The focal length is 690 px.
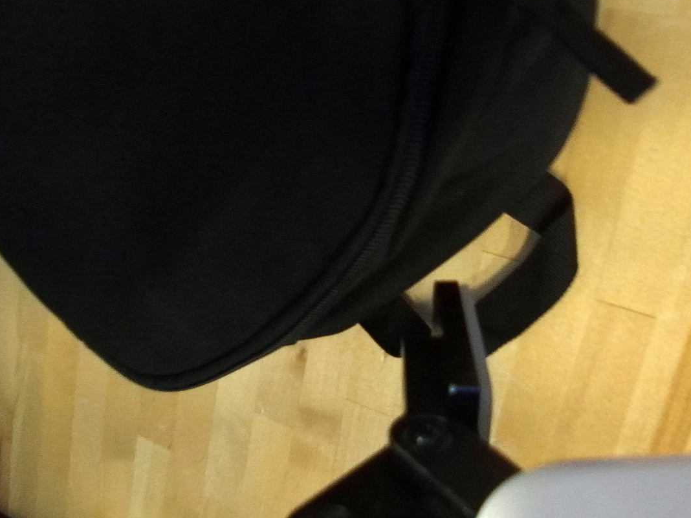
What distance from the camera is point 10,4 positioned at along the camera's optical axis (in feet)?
0.936

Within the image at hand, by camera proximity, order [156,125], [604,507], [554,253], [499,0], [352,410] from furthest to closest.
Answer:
[352,410], [554,253], [156,125], [499,0], [604,507]

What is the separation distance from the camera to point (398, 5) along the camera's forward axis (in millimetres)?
201

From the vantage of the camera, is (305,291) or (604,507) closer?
(604,507)

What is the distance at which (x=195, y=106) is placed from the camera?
0.817ft

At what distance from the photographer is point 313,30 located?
219 millimetres

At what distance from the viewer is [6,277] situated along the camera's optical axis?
488 mm

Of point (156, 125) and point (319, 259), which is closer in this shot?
point (319, 259)

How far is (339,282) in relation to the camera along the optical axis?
0.747 feet

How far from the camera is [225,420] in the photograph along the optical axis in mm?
423

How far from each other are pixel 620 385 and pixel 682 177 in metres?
0.099

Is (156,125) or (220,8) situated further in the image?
(156,125)

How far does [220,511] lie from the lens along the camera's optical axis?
438mm

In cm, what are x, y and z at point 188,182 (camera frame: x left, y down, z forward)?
(5.7, -2.8, 25.6)

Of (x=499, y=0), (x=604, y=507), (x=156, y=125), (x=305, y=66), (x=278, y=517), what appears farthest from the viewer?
(x=278, y=517)

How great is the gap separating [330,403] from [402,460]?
289 mm

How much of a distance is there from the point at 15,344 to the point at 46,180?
0.810ft

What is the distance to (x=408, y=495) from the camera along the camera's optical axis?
101 millimetres

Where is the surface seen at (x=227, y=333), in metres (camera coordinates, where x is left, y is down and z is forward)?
(0.044, 0.028, 0.259)

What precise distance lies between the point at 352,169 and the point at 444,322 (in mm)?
99

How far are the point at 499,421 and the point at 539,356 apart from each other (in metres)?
0.041

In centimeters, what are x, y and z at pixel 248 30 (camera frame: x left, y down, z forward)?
(3.2, -7.7, 23.3)

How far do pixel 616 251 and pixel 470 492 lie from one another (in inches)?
9.28
